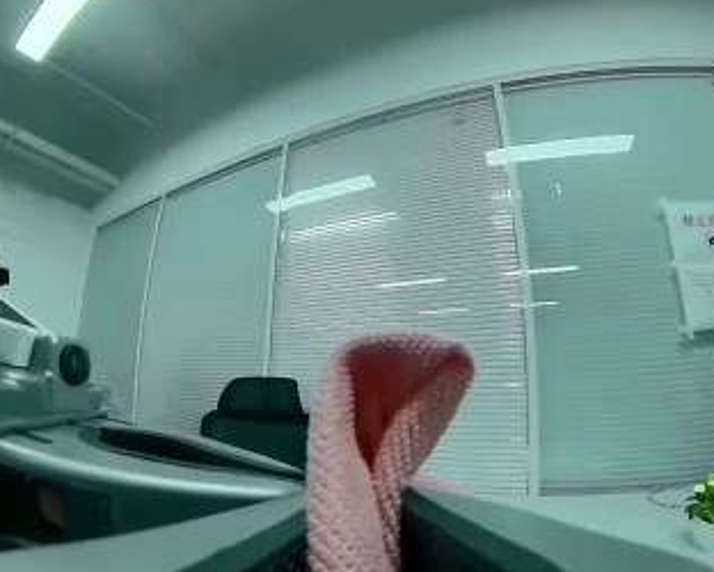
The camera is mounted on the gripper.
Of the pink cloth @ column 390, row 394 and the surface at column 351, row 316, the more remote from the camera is the surface at column 351, row 316.
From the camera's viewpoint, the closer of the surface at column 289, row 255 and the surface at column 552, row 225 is the surface at column 552, row 225.
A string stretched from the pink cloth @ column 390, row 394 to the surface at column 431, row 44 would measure 192 cm.
